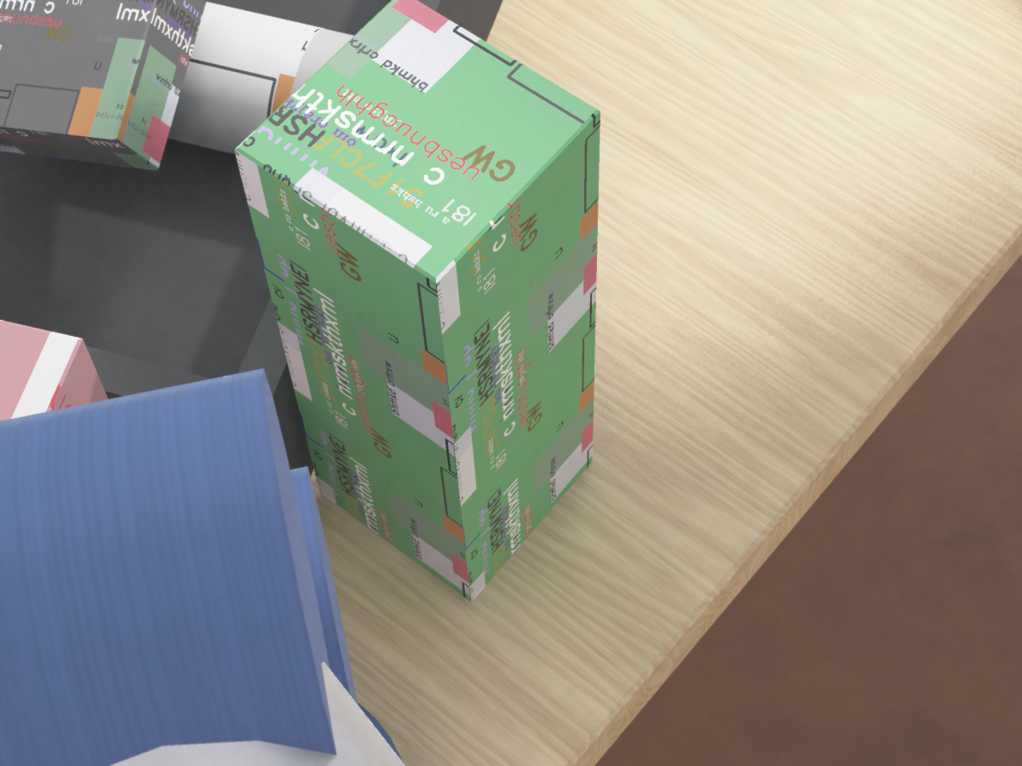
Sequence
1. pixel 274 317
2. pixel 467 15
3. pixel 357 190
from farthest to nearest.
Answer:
1. pixel 467 15
2. pixel 274 317
3. pixel 357 190

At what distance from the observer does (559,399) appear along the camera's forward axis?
61.3 centimetres

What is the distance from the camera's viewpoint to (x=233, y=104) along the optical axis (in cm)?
70.9

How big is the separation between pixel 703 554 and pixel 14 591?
0.403 metres

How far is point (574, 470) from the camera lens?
67.0 cm

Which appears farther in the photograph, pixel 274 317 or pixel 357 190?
pixel 274 317

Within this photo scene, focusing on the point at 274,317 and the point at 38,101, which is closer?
the point at 274,317

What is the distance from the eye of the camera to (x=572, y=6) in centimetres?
78.7

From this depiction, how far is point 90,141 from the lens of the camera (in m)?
0.672

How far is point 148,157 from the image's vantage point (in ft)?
2.235

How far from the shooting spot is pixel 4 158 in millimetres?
753

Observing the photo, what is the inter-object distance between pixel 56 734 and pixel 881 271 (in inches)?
19.14

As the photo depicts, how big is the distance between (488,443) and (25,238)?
0.804 feet

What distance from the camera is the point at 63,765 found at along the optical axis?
29.3 cm

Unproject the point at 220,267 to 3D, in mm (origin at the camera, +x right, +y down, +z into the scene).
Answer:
(-109, -43, 725)

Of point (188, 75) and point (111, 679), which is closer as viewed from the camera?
point (111, 679)

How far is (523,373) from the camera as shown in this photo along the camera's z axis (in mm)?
572

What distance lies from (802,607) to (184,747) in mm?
1049

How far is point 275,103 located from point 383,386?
0.184m

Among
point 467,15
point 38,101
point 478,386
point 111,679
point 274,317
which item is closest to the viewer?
point 111,679

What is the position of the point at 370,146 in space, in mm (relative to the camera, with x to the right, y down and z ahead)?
(-37, -62, 504)

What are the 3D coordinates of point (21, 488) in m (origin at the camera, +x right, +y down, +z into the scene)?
(-0.075, 0.016, 0.294)

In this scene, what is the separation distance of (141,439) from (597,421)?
400mm
